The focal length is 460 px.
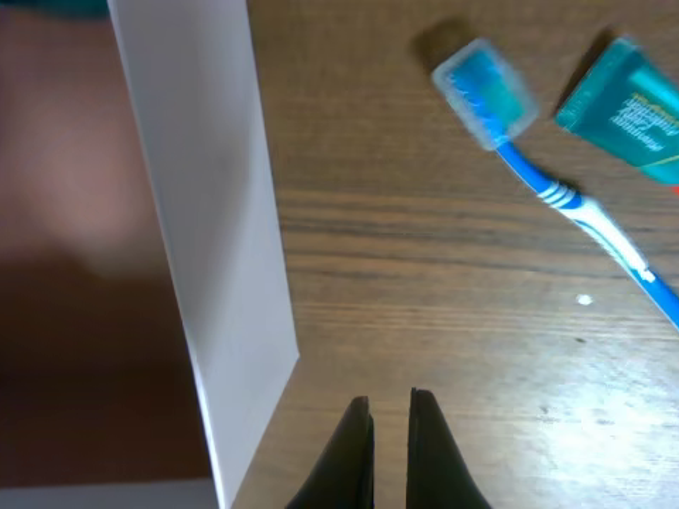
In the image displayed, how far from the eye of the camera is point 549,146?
0.17m

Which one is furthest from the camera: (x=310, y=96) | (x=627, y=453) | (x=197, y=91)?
(x=627, y=453)

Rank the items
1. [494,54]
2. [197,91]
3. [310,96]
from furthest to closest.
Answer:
1. [310,96]
2. [494,54]
3. [197,91]

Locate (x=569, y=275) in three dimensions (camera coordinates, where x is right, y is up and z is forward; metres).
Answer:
(0.098, -0.009, 0.188)

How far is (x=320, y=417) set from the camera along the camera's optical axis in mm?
222

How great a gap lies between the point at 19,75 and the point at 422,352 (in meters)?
0.21

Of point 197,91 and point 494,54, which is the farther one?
point 494,54

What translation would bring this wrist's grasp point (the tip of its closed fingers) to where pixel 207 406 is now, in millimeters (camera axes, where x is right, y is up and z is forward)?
(-42, -6, 31)

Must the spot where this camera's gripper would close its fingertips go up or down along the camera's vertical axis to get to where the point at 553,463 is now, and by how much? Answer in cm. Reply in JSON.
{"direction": "down", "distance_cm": 6.6}

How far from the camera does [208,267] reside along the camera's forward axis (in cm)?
13.0

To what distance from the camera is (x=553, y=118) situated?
0.17 m

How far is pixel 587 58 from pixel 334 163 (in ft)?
0.34

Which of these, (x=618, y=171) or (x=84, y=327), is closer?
(x=618, y=171)

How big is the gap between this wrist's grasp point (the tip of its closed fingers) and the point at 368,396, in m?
0.13

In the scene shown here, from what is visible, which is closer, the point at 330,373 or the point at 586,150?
the point at 586,150

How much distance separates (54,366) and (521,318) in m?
0.23

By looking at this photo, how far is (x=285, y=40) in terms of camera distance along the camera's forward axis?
0.589ft

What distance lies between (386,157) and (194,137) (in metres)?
0.08

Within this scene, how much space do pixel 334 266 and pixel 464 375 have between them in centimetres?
7.8

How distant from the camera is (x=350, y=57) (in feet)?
0.58

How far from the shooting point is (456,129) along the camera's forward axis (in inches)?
7.05

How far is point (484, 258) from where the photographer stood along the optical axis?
191 mm

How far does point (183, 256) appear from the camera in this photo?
11.6 cm

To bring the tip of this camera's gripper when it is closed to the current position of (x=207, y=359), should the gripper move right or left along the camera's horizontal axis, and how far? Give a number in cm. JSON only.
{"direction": "left", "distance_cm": 4.2}

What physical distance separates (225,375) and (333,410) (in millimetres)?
97

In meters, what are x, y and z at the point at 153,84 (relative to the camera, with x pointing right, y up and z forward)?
(-0.042, 0.039, 0.108)

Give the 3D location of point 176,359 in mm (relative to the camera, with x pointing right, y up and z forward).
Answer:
(-77, -50, 224)
